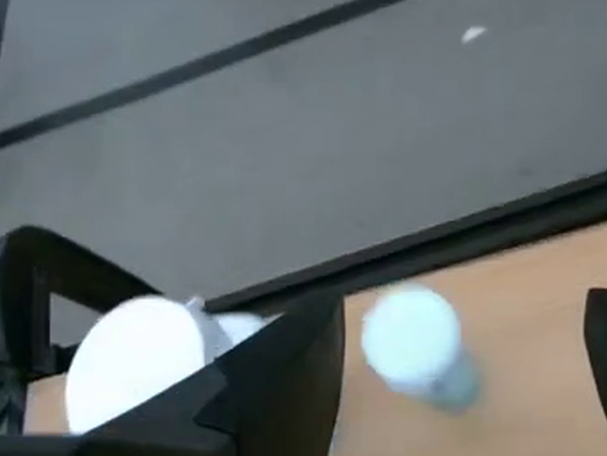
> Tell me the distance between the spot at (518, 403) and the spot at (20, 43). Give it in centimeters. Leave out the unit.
219.4
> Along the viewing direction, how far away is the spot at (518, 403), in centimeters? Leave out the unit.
18.5
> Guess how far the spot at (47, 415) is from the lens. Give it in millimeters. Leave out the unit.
257
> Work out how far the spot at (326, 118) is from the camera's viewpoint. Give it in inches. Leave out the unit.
55.7
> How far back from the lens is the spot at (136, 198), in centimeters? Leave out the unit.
154.6
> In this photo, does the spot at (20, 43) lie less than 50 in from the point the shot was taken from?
Nope.
